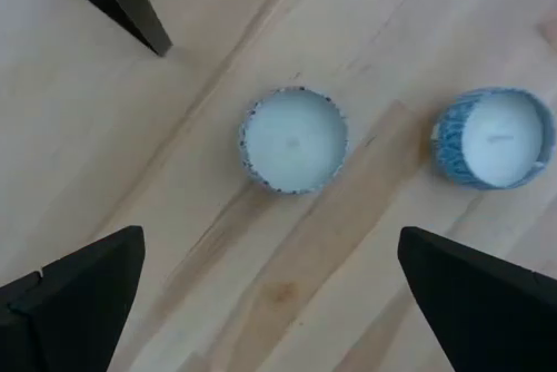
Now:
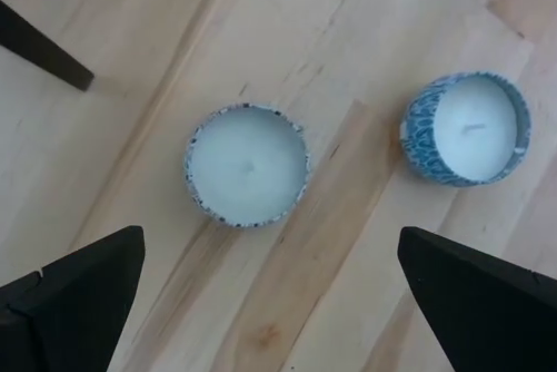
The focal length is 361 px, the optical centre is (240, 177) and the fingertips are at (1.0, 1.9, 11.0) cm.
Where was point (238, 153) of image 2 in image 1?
[287, 129]
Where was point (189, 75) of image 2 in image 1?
[253, 54]
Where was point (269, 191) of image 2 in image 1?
[309, 165]
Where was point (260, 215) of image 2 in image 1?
[299, 185]
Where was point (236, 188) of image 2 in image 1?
[281, 159]
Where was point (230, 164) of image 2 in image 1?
[280, 137]
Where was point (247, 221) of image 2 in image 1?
[287, 188]
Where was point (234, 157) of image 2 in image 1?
[283, 132]
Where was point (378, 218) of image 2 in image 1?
[399, 206]
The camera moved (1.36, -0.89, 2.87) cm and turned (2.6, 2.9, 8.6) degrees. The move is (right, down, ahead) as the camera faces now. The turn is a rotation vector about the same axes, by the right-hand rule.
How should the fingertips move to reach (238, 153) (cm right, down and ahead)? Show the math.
Same point in image 1: (287, 129)
Lens distortion: small
With the camera's turn undone = (287, 129) rotated by (-2.6, -2.9, -8.6) degrees = (262, 141)
Disparity in x = 262 − 238 = 24 px
Pixels from centre = 262 − 240 = 22 px
Depth = (focal length × move right − pixels from centre × move ahead) / disparity = (361 × 1.36 − 22 × 2.87) / 24 = (490.96 − 63.14) / 24 = 427.82 / 24 = 17.8 cm
Right of the camera = (x − centre x) × depth / focal length = (238 − 240) × 17.8 / 361 = -0.1 cm
Down from the camera = (y − centre y) × depth / focal length = (153 − 177) × 17.8 / 361 = -1.2 cm
Offset = (right, down, depth) − fingertips = (-0.1, -1.2, 17.8) − (1.0, 1.9, 11.0) = (-1.1, -3.1, 6.8) cm
Between the fingers? no
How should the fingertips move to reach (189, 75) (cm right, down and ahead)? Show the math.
Same point in image 1: (253, 54)
Lens distortion: small
With the camera's turn undone = (253, 54) rotated by (-2.6, -2.9, -8.6) degrees = (218, 73)
Disparity in x = 218 − 189 = 29 px
Pixels from centre = 218 − 240 = -22 px
Depth = (focal length × move right − pixels from centre × move ahead) / disparity = (361 × 1.36 − (-22) × 2.87) / 29 = (490.96 − (-63.14)) / 29 = 554.1 / 29 = 19.1 cm
Right of the camera = (x − centre x) × depth / focal length = (189 − 240) × 19.1 / 361 = -2.7 cm
Down from the camera = (y − centre y) × depth / focal length = (75 − 177) × 19.1 / 361 = -5.4 cm
Offset = (right, down, depth) − fingertips = (-2.7, -5.4, 19.1) − (1.0, 1.9, 11.0) = (-3.7, -7.3, 8.1) cm
Between the fingers? no
